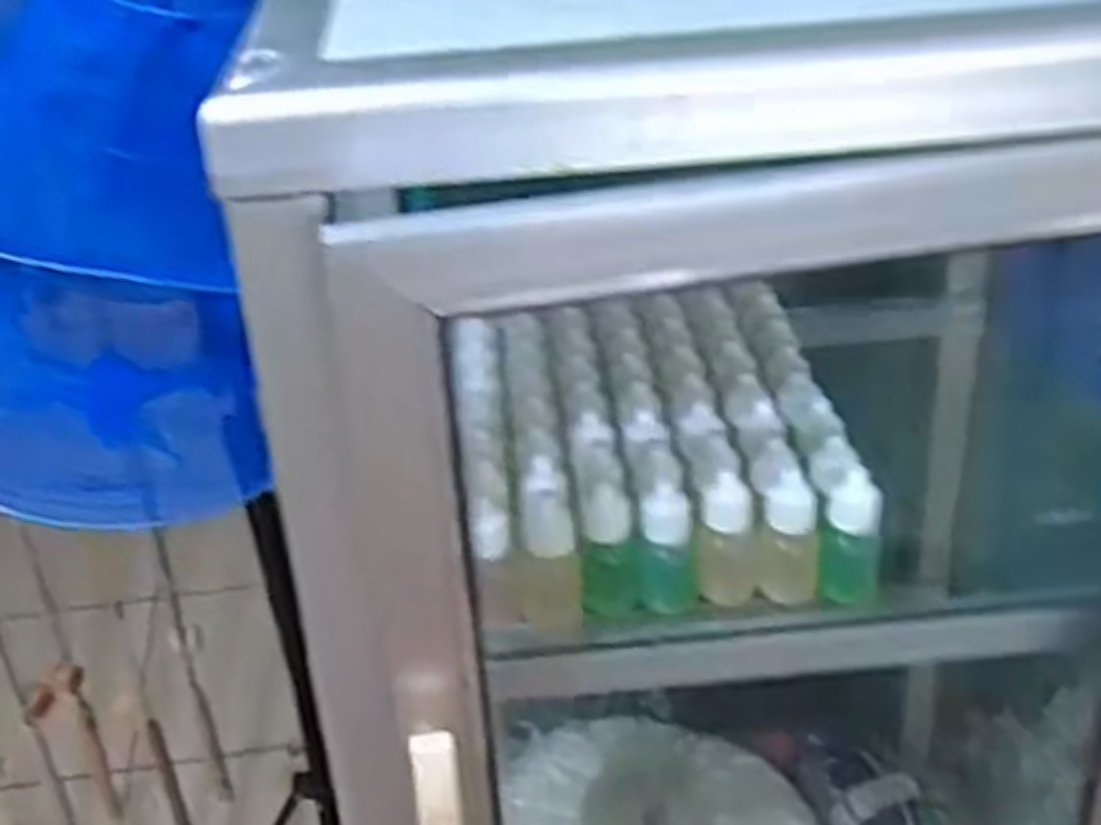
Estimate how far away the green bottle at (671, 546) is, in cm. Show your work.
Edges: (661, 479), (669, 615)
Real size: about 5.3 cm
Size in pixels = sqrt((669 - 661)^2 + (615 - 479)^2) = 136 px
Focal length: about 1250 px
Distance from the camera = focal length * real size / size in pixels = 1250 * 5.3 / 136 = 48.7 cm
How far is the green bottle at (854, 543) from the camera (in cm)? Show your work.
Edges: (855, 464), (847, 606)
Real size: about 5.4 cm
Size in pixels = sqrt((855 - 847)^2 + (606 - 464)^2) = 142 px
Distance from the camera = focal length * real size / size in pixels = 1250 * 5.4 / 142 = 47.5 cm
